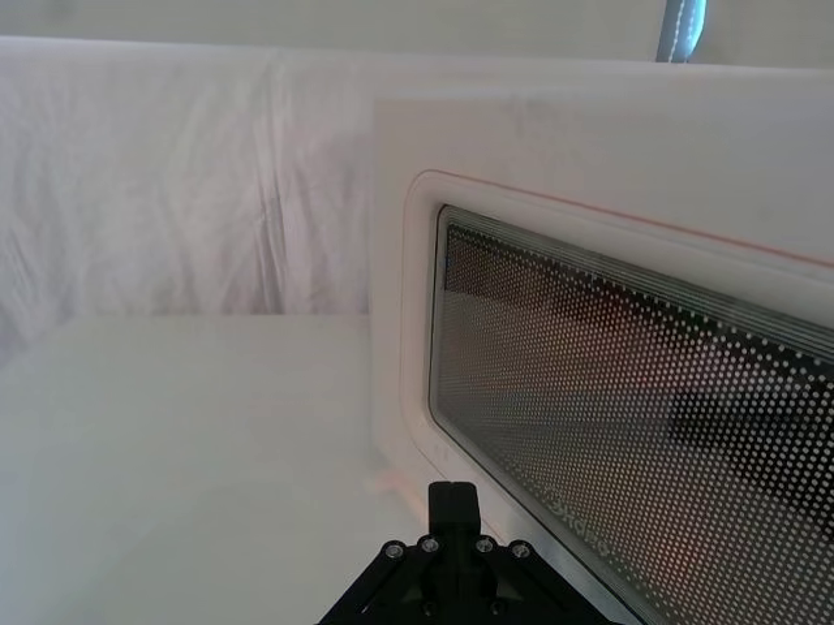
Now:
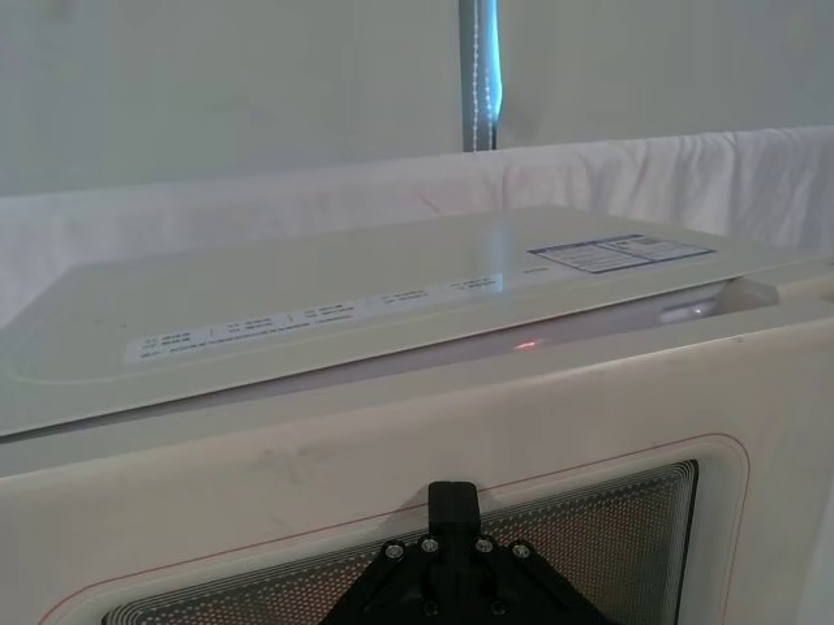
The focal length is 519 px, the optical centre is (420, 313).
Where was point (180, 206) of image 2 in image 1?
[436, 69]
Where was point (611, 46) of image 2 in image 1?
out of view
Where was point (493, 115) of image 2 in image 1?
[689, 48]
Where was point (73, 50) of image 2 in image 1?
out of view
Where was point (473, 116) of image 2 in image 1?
[670, 47]
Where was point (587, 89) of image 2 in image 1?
[794, 30]
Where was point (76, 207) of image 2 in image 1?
[365, 60]
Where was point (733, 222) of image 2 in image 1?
out of view
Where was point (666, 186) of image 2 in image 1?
out of view
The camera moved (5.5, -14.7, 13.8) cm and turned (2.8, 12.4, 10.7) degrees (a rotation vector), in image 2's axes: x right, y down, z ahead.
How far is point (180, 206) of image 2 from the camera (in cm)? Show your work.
In image 1: (436, 69)
Lens distortion: small
With the camera's turn undone = (436, 69) rotated by (-2.8, -12.4, -10.7) degrees = (280, 105)
Disparity in y = 105 - 206 = -101 px
Pixels from centre = 105 - 313 = -208 px
Depth = (focal length * move down - pixels from centre * move ahead) / disparity = (519 * (-14.7) - (-208) * 13.8) / (-101) = (-7629.3 - (-2870.4)) / (-101) = -4758.9 / (-101) = 47.1 cm
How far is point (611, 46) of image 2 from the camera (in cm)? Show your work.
In image 1: out of view, so can't triangulate
Depth ≈ 83.8 cm
